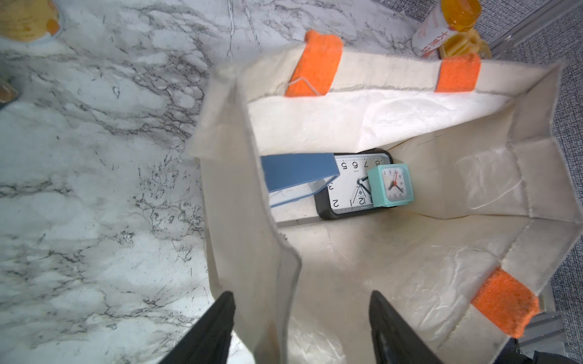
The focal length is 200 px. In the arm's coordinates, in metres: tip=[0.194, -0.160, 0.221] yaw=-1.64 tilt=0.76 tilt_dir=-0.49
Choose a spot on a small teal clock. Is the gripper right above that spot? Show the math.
Small teal clock: pixel (390, 186)
Spot straight below the gripper: (243, 255)
Error right in the picture ≈ 0.210 m
Error up in the picture ≈ 0.095 m
Picture right, in the arm's axes = (cos(yaw), sin(yaw)) = (cos(-1.64), sin(-1.64)) = (-0.069, -0.998)
Picture up, in the arm's axes = (-sin(yaw), cos(yaw)) = (0.998, -0.069)
Move = error right × picture right + error up × picture up = 0.210 × (-0.069, -0.998) + 0.095 × (0.998, -0.069) = (0.080, -0.216) m
Target = tip + move = (0.194, -0.160) + (0.080, -0.216) = (0.274, -0.376) m
Length of the move = √(0.080² + (-0.216)²) = 0.230 m
Lined up (within 0.02 m)? 0.230 ≥ 0.02, so no
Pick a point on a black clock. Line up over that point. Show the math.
Black clock: pixel (349, 188)
Spot straight below the gripper: (243, 255)
Error right in the picture ≈ 0.160 m
Error up in the picture ≈ 0.094 m
Picture right, in the arm's axes = (cos(yaw), sin(yaw)) = (cos(-1.64), sin(-1.64)) = (-0.069, -0.998)
Picture up, in the arm's axes = (-sin(yaw), cos(yaw)) = (0.998, -0.069)
Move = error right × picture right + error up × picture up = 0.160 × (-0.069, -0.998) + 0.094 × (0.998, -0.069) = (0.083, -0.166) m
Target = tip + move = (0.194, -0.160) + (0.083, -0.166) = (0.277, -0.326) m
Length of the move = √(0.083² + (-0.166)²) = 0.186 m
Lined up before the move (within 0.02 m)? 0.186 ≥ 0.02, so no
